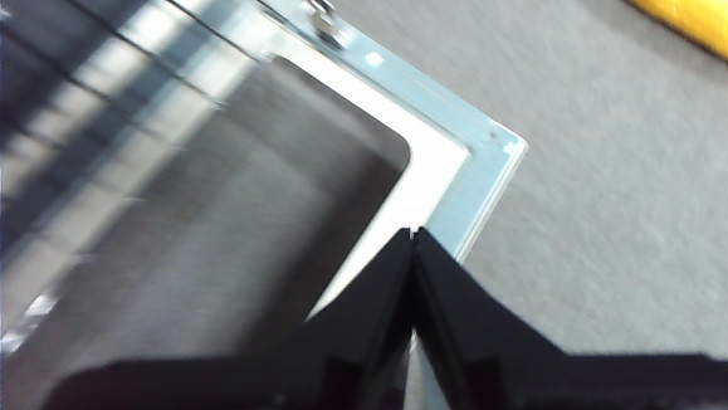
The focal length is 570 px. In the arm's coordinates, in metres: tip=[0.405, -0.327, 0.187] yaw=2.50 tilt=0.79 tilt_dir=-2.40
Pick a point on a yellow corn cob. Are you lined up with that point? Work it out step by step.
Yellow corn cob: pixel (705, 0)
Where the gripper would land if it went straight down: (349, 334)
Offset right in the picture ≈ 0.213 m
Offset up in the picture ≈ 0.198 m
Picture right, in the arm's axes = (cos(yaw), sin(yaw)) = (cos(2.50), sin(2.50)) = (-0.801, 0.598)
Picture up, in the arm's axes = (-sin(yaw), cos(yaw)) = (-0.598, -0.801)
Move = offset right × picture right + offset up × picture up = 0.213 × (-0.801, 0.598) + 0.198 × (-0.598, -0.801) = (-0.289, -0.031) m
New position = tip + move = (0.405, -0.327) + (-0.289, -0.031) = (0.116, -0.358) m
Distance to move = √((-0.289)² + (-0.031)²) = 0.291 m
Lined up (within 0.02 m)? 0.291 ≥ 0.02, so no
